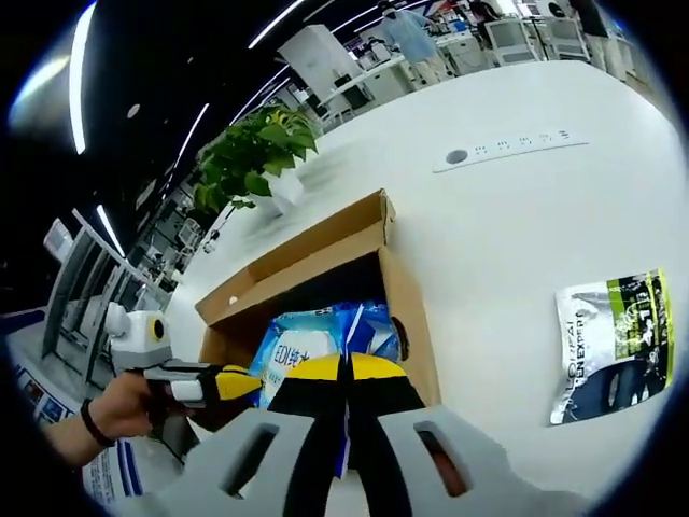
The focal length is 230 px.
camera to pixel (x=325, y=93) distance pls
(A) 300 in
(B) 171 in
(C) 97 in
B

Calculate the distance from pixel (x=263, y=171) to pixel (x=224, y=263).
(A) 67 in
(B) 16 in
(C) 32 in
(D) 139 in
B

Estimate depth: pixel (x=483, y=375).
(A) 4 in
(B) 6 in
B

Depth check: which is nearer the camera, pixel (x=263, y=171) or pixel (x=506, y=274)?
(A) pixel (x=263, y=171)
(B) pixel (x=506, y=274)
B

